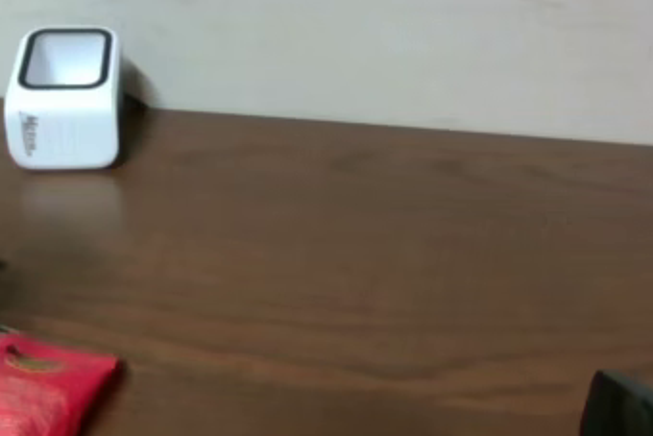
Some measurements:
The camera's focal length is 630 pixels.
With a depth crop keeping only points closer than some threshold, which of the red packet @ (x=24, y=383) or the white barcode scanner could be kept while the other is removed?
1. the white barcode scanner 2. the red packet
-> 2. the red packet
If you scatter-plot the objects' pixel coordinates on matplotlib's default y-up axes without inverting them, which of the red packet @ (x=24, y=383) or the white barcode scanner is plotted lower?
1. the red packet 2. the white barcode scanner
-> 2. the white barcode scanner
